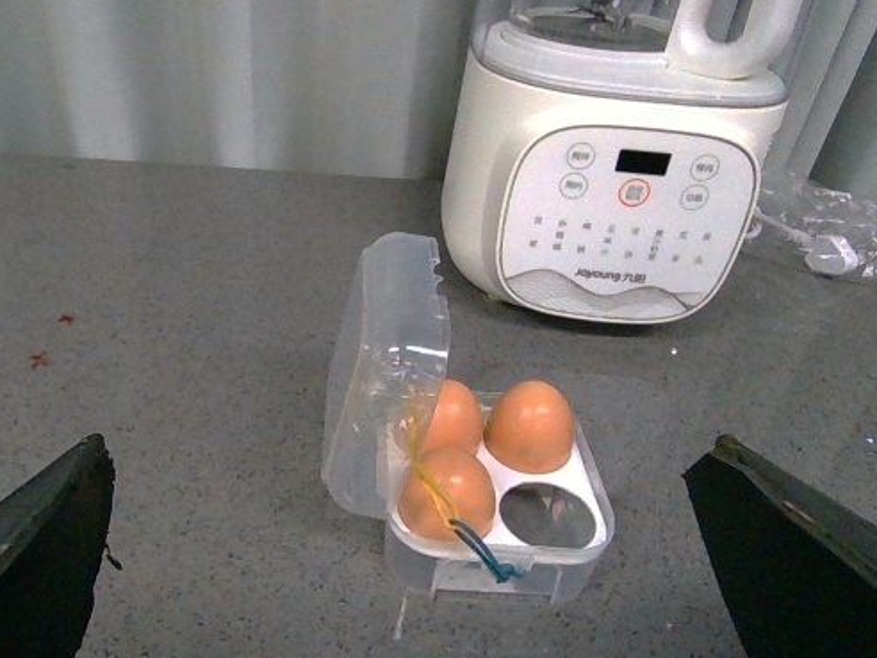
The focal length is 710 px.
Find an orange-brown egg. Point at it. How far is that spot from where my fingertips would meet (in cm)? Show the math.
Where the fingertips would meet: pixel (400, 461), depth ≈ 10.2 cm
Orange-brown egg: pixel (530, 434), depth ≈ 32.6 cm
Forward = object depth - fingertip depth = 32.6 - 10.2 = 22.4 cm
Right of the fingertips ≈ 7.9 cm
Down from the fingertips ≈ 3.5 cm
Distance = √(forward² + right² + down²) = √(22.4² + 7.9² + 3.5²) = 24.0 cm
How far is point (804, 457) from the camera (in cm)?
40.5
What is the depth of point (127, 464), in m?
0.36
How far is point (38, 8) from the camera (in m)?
0.65
